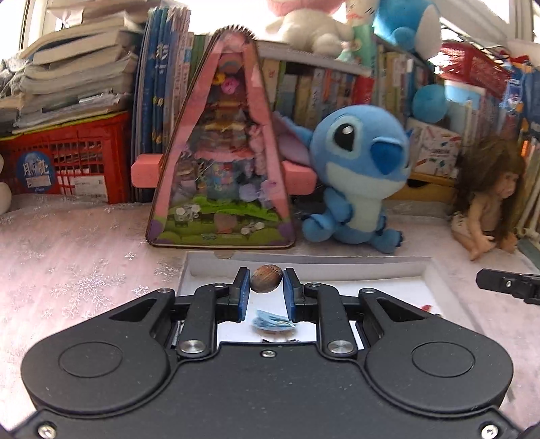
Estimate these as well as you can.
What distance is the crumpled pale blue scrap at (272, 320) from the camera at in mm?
203 mm

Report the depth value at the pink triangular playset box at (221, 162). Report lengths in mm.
267 mm

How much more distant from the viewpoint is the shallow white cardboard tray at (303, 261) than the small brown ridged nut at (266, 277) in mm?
114 mm

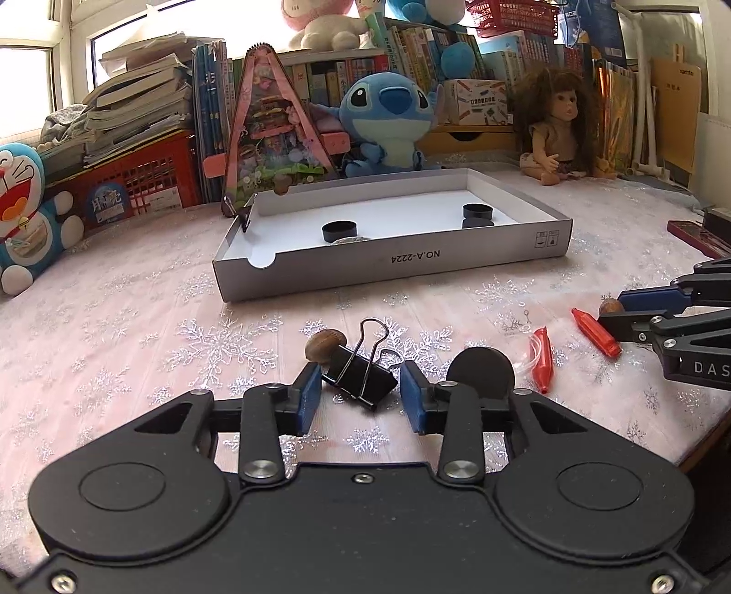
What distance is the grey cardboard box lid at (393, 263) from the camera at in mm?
249 mm

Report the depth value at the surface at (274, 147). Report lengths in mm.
458 mm

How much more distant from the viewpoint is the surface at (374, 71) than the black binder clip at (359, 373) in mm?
381 mm

